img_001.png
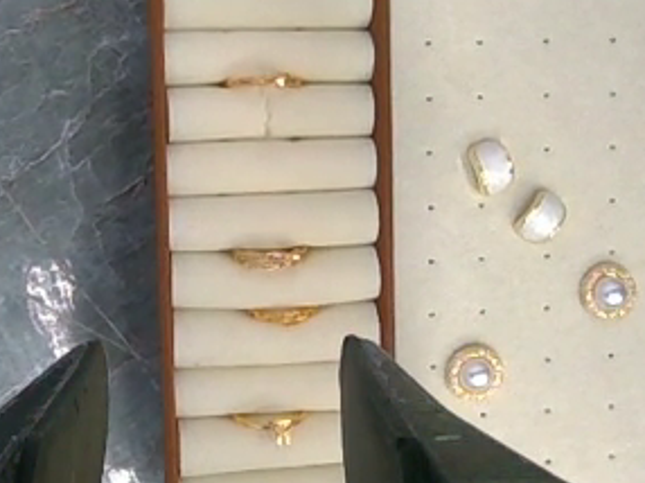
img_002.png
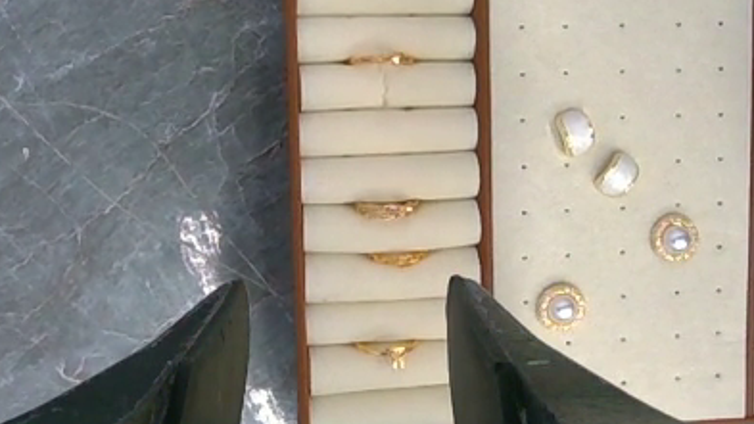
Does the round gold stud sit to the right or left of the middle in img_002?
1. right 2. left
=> 1. right
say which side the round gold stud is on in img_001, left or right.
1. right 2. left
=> 1. right
